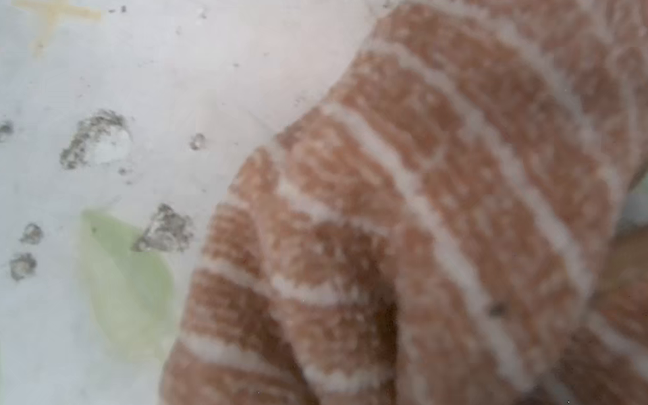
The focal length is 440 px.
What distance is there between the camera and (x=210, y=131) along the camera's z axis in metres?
0.13

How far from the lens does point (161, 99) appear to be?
13.3 cm

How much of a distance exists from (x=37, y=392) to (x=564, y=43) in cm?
14.5

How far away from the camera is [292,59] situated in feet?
0.42

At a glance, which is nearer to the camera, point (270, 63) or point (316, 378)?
point (316, 378)

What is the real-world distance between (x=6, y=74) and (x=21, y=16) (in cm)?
1.9

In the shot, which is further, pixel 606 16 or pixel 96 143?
pixel 96 143

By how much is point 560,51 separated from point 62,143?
0.441ft

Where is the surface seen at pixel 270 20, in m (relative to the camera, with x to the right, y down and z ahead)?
(-0.016, -0.052, 0.131)

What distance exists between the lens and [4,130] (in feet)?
0.46

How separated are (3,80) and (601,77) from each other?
0.17 meters

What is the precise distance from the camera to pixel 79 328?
0.13 metres

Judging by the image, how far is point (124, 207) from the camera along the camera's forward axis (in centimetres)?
12.9

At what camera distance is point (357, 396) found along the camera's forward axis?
74 mm

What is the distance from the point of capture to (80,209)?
0.13 metres

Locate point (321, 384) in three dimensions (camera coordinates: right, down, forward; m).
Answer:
(0.000, 0.027, 0.076)

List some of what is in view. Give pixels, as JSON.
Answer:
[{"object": "cloth", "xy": [450, 197]}]
